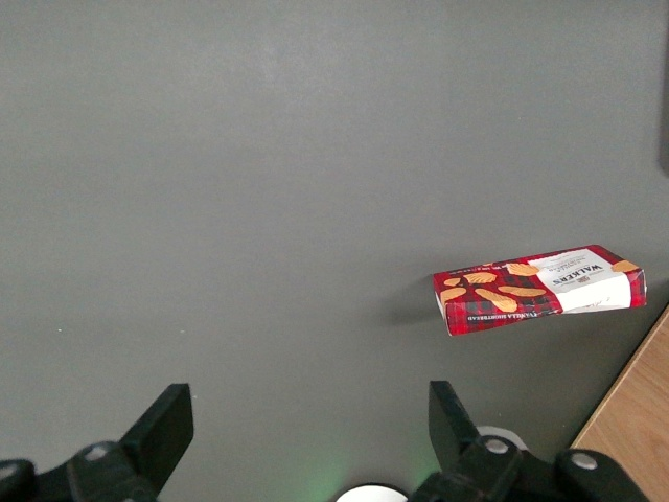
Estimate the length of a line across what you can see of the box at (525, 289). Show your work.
True size: about 21.3 cm
Opposite edges: (438, 303), (642, 271)
Apparent size = sqrt((642 - 438)^2 + (303 - 271)^2) = 206 px
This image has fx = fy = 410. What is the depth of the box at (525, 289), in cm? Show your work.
Depth = focal length * true size / apparent size = 410 * 21.3 / 206 = 42.4 cm
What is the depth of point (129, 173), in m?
0.554
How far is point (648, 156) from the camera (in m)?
0.485
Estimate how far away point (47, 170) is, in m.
0.565
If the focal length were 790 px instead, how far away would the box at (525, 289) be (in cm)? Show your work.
Depth = focal length * true size / apparent size = 790 * 21.3 / 206 = 81.7 cm
